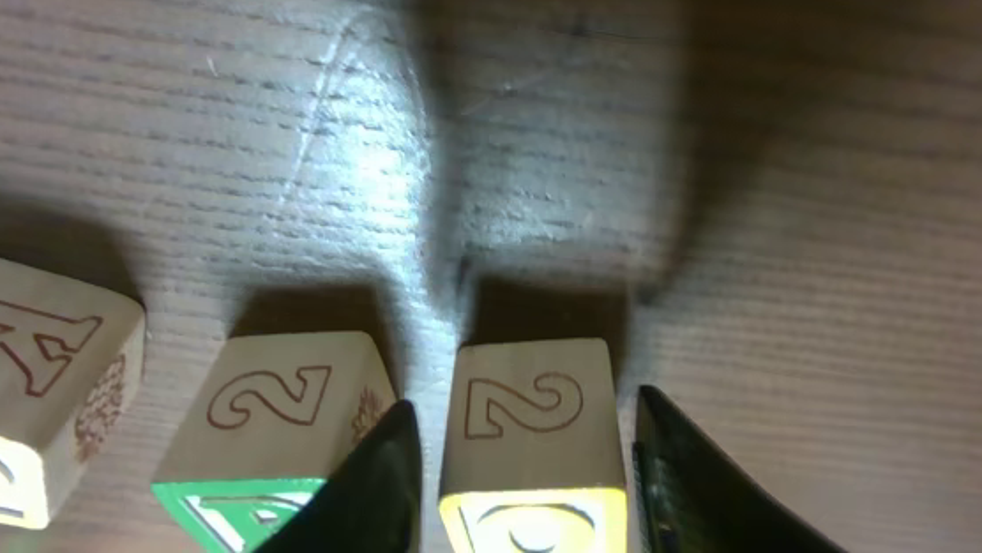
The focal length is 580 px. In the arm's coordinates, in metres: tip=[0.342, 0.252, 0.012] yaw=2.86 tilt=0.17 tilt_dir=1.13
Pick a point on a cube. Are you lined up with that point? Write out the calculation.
Cube: at (530, 484)
Going straight down, the gripper lands at: (511, 442)
Offset right in the picture: about 0.004 m
Offset up in the picture: about 0.002 m
Picture right, in the arm's axes = (cos(yaw), sin(yaw)) = (cos(2.86), sin(2.86)) = (-0.961, 0.278)
Picture up, in the arm's axes = (-sin(yaw), cos(yaw)) = (-0.278, -0.961)
Move = offset right * picture right + offset up * picture up = 0.004 * (-0.961, 0.278) + 0.002 * (-0.278, -0.961) = (-0.004, -0.001) m
Target = tip + move = (0.342, 0.252) + (-0.004, -0.001) = (0.338, 0.251) m
Length of the move = sqrt((-0.004)^2 + (-0.001)^2) = 0.004 m
Lined up (within 0.02 m)? 0.004 < 0.02, so yes
